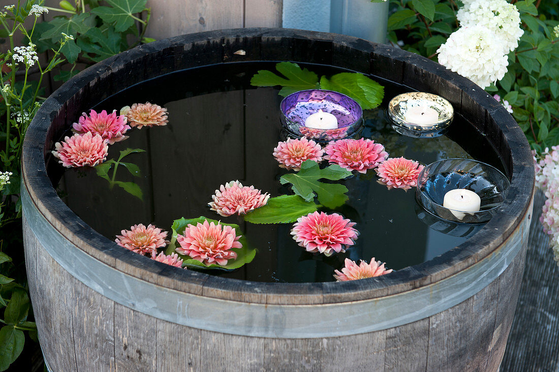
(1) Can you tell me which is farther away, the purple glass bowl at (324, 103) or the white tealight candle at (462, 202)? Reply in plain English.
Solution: Measured from the camera, the farther of the purple glass bowl at (324, 103) and the white tealight candle at (462, 202) is the purple glass bowl.
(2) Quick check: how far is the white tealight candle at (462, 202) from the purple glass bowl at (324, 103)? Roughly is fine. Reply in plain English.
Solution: The purple glass bowl at (324, 103) lies at a distance from the white tealight candle at (462, 202) of about 33 cm.
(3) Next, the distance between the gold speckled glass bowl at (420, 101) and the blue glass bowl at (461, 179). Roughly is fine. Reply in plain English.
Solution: The direct distance between the gold speckled glass bowl at (420, 101) and the blue glass bowl at (461, 179) works out to 17 cm.
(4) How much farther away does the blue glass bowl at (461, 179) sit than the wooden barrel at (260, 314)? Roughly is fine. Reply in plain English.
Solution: Behind the wooden barrel at (260, 314), at a greater camera distance, sits the blue glass bowl at (461, 179), by 26 cm.
